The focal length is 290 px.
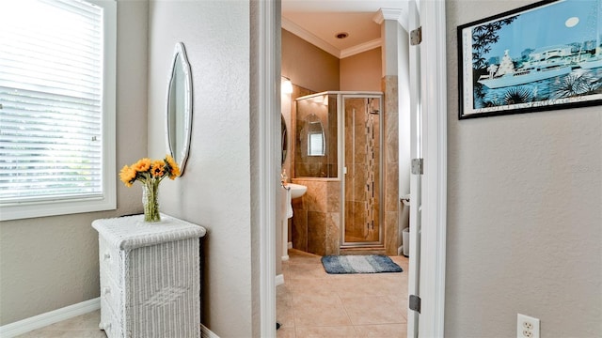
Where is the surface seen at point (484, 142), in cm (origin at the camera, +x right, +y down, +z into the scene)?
(75, -11, 118)

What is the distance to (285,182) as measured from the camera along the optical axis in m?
3.44

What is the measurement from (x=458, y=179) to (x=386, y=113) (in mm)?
2454

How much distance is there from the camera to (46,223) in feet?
6.95

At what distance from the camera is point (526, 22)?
1.07m

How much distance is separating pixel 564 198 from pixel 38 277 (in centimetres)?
310

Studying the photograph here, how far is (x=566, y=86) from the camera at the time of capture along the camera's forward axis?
100 cm

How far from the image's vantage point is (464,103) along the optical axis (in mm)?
1219

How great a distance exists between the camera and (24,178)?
202cm

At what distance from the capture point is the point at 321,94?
3.72 m

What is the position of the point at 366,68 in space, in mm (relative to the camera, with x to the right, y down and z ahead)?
(1006, -1556, 4430)

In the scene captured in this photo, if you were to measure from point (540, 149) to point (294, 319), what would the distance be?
1803mm

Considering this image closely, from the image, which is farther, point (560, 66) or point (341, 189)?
point (341, 189)

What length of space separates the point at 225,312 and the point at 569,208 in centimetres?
171

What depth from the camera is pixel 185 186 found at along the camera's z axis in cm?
208

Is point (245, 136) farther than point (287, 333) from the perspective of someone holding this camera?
No

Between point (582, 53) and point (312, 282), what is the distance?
245 centimetres

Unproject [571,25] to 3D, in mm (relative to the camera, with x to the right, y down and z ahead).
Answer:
(927, -492, 987)

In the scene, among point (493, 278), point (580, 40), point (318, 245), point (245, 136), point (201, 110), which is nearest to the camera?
point (580, 40)

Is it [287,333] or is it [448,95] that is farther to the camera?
[287,333]

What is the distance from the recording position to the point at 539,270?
1.06 metres

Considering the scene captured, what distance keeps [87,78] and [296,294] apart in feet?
8.07

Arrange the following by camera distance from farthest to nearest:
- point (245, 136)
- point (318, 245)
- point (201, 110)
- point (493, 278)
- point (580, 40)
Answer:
point (318, 245) → point (201, 110) → point (245, 136) → point (493, 278) → point (580, 40)
